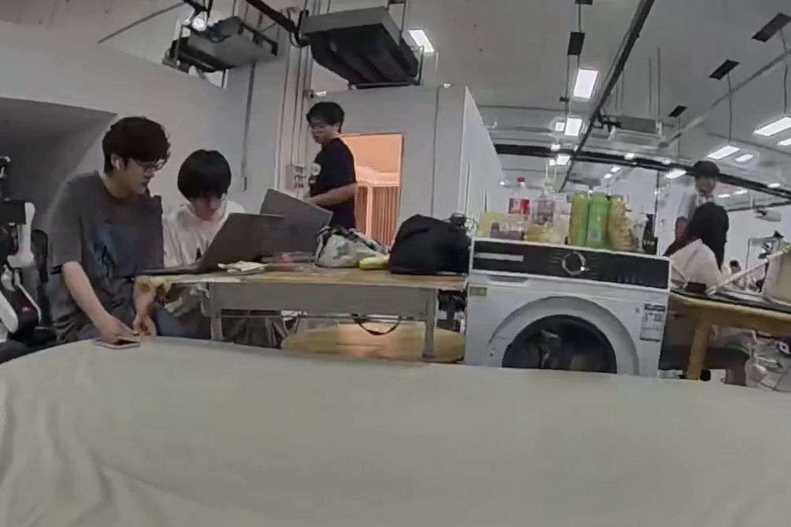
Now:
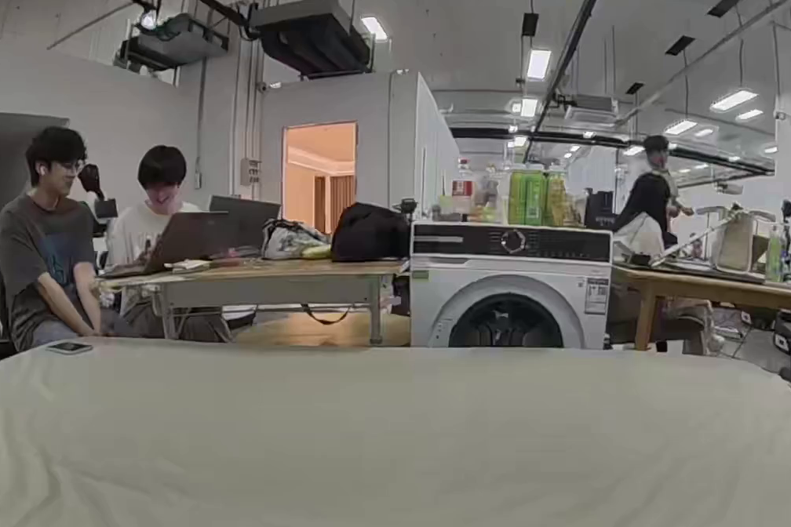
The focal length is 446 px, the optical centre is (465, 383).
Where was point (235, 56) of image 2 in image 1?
[283, 61]
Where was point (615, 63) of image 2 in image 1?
[659, 85]
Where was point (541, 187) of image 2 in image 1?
[603, 209]
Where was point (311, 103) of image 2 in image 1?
[357, 113]
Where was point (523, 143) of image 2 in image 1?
[565, 162]
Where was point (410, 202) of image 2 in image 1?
[460, 217]
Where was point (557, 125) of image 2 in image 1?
[600, 146]
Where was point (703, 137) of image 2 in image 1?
[744, 162]
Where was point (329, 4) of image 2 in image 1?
[379, 14]
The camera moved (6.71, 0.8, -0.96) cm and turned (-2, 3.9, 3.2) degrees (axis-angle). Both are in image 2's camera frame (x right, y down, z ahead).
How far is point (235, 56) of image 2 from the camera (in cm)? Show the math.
Match in image 1: (283, 61)
Lens distortion: too large to triangulate
Estimated depth: about 436.3 cm
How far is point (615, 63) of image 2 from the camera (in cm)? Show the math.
Match in image 1: (659, 85)
Lens distortion: too large to triangulate
Estimated depth: about 649.1 cm
